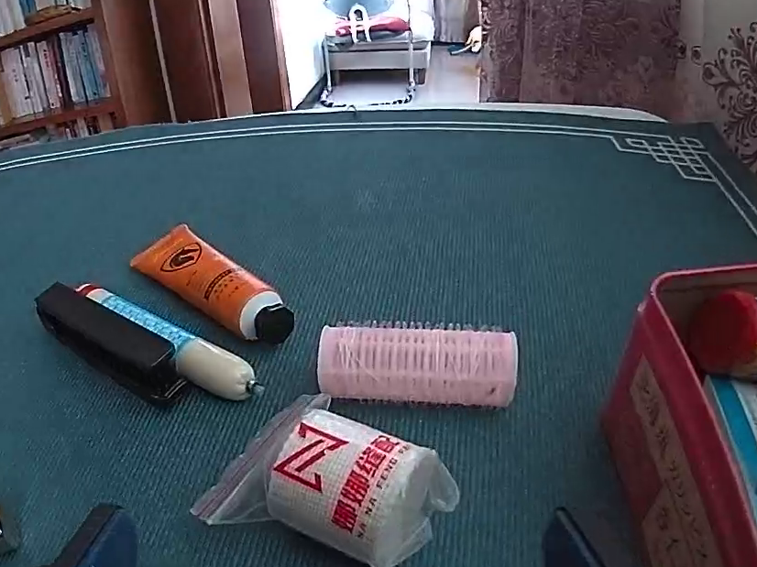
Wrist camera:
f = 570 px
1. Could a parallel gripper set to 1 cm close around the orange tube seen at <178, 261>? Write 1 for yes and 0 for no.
0
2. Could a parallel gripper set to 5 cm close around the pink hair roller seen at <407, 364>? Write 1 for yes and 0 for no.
1
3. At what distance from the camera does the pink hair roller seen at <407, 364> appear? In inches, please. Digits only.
7.7
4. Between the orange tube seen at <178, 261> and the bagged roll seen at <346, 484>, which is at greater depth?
orange tube
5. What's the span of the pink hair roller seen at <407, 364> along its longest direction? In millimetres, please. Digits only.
69
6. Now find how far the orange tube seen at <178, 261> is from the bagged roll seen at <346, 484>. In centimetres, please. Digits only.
16.2
